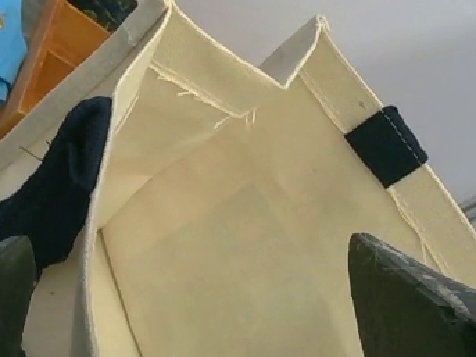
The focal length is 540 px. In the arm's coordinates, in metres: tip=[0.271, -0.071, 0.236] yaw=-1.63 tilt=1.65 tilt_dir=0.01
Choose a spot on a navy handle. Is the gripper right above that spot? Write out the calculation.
Navy handle: pixel (43, 206)
Going straight down, the gripper lands at: (84, 320)
Offset right in the picture ~ -0.026 m
Offset up in the picture ~ 0.032 m
Picture right, in the arm's axes = (cos(yaw), sin(yaw)) = (cos(-1.63), sin(-1.63)) = (-0.059, -0.998)
Picture up, in the arm's axes = (-sin(yaw), cos(yaw)) = (0.998, -0.059)
Move = offset right * picture right + offset up * picture up = -0.026 * (-0.059, -0.998) + 0.032 * (0.998, -0.059) = (0.033, 0.024) m
Goal = tip + move = (0.271, -0.071) + (0.033, 0.024) = (0.304, -0.047) m
Distance to move = sqrt(0.033**2 + 0.024**2) = 0.041 m
Lined up (within 0.02 m)? 0.041 >= 0.02, so no
